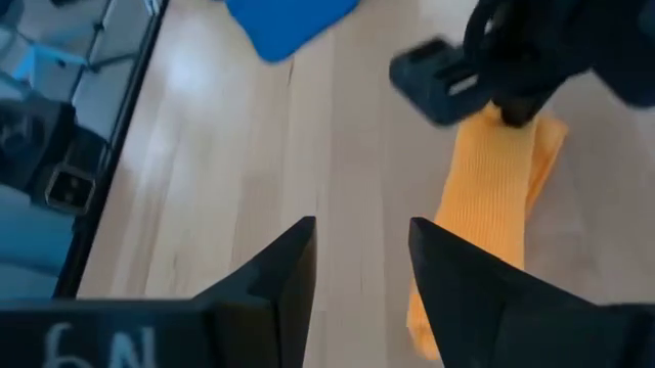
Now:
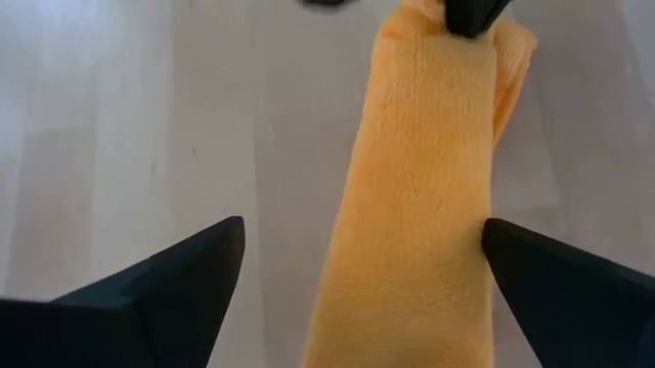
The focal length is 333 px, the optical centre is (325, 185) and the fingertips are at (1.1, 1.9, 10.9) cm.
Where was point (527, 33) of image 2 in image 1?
[561, 123]
